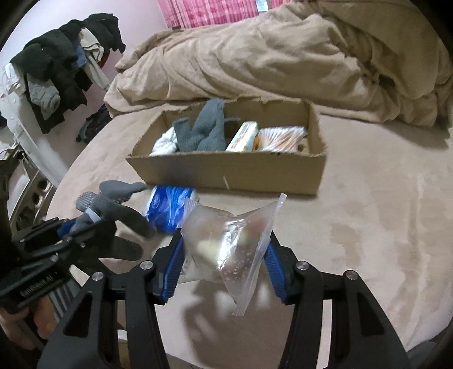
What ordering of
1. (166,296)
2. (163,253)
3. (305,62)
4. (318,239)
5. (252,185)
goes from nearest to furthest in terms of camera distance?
1. (166,296)
2. (163,253)
3. (318,239)
4. (252,185)
5. (305,62)

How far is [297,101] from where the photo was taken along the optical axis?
214mm

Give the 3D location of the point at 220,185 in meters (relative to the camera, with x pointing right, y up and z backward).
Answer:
(-0.004, 0.001, -0.217)

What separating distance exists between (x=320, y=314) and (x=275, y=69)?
14.32 inches

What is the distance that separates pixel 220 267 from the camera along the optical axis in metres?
0.10

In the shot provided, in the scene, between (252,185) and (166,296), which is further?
(252,185)

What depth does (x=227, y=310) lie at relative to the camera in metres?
0.14

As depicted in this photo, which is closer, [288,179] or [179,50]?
[288,179]

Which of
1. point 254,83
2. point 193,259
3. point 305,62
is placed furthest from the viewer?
point 254,83

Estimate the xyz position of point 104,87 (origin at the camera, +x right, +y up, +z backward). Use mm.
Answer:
(-1047, 861, -1083)

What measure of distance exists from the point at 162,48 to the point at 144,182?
43.9cm

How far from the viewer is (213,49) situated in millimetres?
318

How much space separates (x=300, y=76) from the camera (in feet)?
0.85

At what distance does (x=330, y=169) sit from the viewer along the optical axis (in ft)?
0.69

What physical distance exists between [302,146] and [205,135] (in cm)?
14.5

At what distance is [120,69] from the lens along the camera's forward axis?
19.29 inches

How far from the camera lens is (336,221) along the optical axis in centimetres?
16.7

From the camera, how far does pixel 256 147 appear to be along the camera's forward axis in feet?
0.73

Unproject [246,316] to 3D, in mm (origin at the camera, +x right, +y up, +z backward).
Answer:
(22, -126, -134)

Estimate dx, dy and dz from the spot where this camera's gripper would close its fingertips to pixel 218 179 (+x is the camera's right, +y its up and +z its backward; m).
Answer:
(-0.007, 0.045, -0.076)

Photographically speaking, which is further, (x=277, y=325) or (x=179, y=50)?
(x=179, y=50)

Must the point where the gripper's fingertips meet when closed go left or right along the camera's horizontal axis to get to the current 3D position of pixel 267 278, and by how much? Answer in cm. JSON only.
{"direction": "right", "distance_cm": 4.2}

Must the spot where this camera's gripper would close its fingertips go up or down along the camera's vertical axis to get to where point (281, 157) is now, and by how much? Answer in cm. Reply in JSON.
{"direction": "up", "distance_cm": 6.3}

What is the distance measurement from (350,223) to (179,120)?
26.3 cm

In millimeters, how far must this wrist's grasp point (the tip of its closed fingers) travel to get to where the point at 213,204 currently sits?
90

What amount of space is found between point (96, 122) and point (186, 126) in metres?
1.41

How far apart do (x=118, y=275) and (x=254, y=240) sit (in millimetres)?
75
